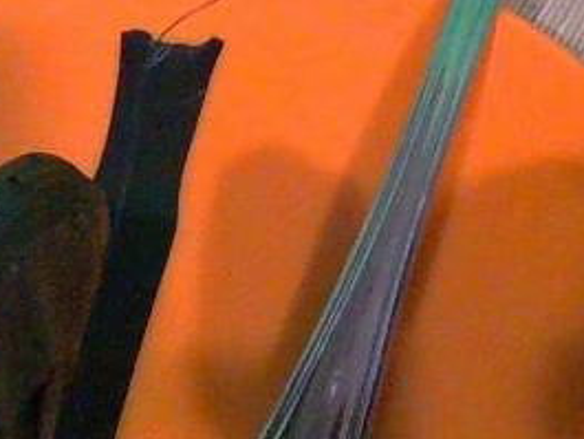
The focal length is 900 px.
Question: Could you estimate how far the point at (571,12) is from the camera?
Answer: 146 millimeters

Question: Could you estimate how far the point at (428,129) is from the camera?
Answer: 128 millimeters

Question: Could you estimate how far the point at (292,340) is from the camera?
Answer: 124 millimeters

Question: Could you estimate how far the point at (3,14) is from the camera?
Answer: 147 millimeters

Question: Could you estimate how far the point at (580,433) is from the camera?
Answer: 112 millimeters

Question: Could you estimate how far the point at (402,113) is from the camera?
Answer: 132 millimeters

